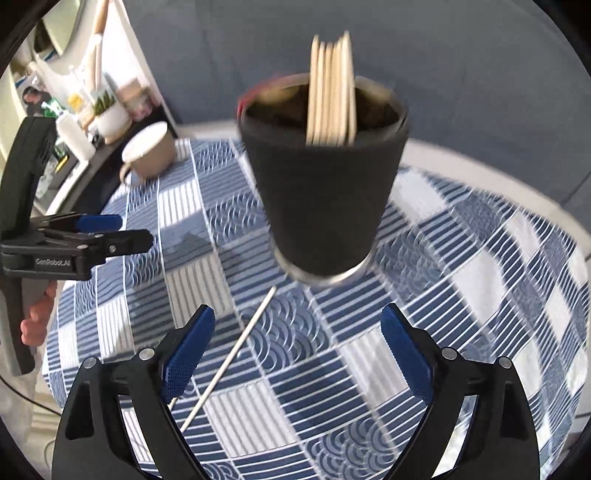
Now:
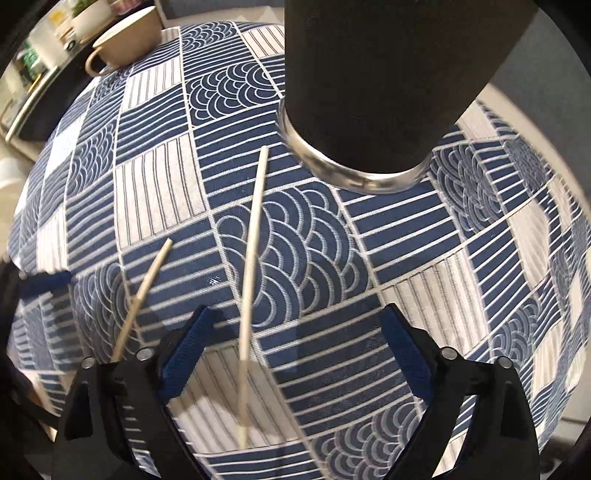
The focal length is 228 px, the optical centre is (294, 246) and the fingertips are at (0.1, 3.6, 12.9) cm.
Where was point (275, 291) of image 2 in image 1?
[275, 352]
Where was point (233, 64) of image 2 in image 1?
[236, 191]
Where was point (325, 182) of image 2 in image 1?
[302, 283]
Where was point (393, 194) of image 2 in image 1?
[345, 285]
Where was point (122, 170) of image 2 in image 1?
[171, 276]
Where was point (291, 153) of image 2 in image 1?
[280, 267]
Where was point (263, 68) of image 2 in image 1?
[258, 197]
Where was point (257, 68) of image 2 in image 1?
[253, 198]
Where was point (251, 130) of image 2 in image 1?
[255, 252]
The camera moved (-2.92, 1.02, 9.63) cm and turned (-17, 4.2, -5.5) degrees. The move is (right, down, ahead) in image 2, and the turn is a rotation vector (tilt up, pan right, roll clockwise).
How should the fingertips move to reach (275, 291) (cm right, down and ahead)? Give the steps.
Match in image 1: (275, 352)
Lens distortion: too large to triangulate
Depth ≈ 12.2 cm
Right of the camera = (x − centre x) × depth / focal length = (275 − 294) × 12.2 / 228 = -1.0 cm
Down from the camera = (y − centre y) × depth / focal length = (291 − 246) × 12.2 / 228 = 2.4 cm
Offset = (right, down, depth) − fingertips = (-1.0, 2.4, 12.2) − (0.1, 3.6, 12.9) = (-1.1, -1.2, -0.7) cm
Between the fingers? maybe
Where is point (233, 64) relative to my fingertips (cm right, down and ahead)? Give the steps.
Match in image 1: (236, 191)
Lens distortion: too large to triangulate
Depth ≈ 16.2 cm
Right of the camera ≈ -6.0 cm
Down from the camera ≈ -17.6 cm
Offset = (right, down, depth) − fingertips = (-6.0, -17.6, 16.2) − (0.1, 3.6, 12.9) = (-6.1, -21.2, 3.3) cm
Between the fingers? no
